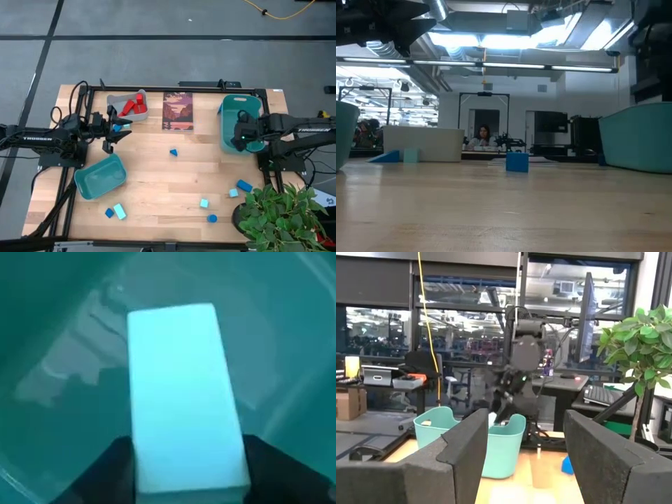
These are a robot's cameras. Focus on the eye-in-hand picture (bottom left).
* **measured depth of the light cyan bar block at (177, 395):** 0.105m
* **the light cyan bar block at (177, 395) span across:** 0.029m
